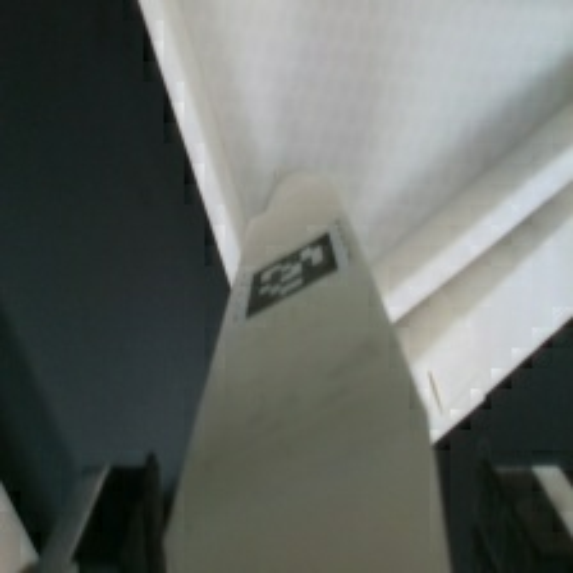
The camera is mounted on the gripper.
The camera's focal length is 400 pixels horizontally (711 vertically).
How far is pixel (433, 418) from where the picture was taken? (Unit: meters) No need to be exact.

0.15 m

closer one? pixel (26, 405) / pixel (487, 49)

Pixel (487, 49)

I'd like the distance from the camera to pixel (436, 111). (Unit: meters) No need to be exact.

0.16 m

how far away is pixel (193, 170) from the camera in this shot
(Unit: meters) No need to be exact.

0.17 m

Along the viewing direction, how far away is pixel (31, 551)? (Unit: meters) No need to be exact.

0.20 m

Say the depth of pixel (494, 234). (Unit: meters) No need to be exact.

0.15 m

How far does pixel (31, 551) sit from pixel (494, 234)? (Unit: meters) No need to be exact.

0.22 m

